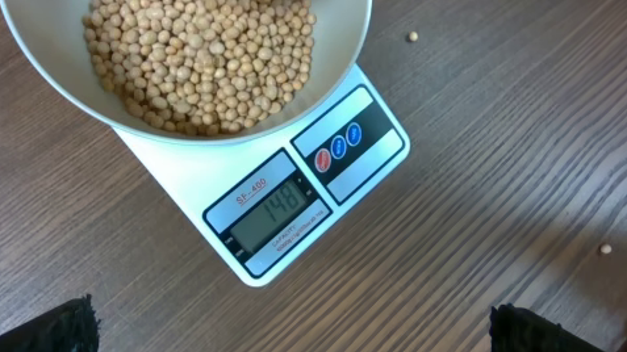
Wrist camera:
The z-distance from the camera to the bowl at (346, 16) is 22.7 cm.
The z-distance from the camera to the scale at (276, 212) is 27.4 cm.
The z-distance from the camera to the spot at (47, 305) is 25.1 cm.
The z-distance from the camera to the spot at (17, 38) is 16.8 cm.
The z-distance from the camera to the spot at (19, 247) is 25.0 cm.
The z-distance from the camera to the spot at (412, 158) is 32.2 cm.
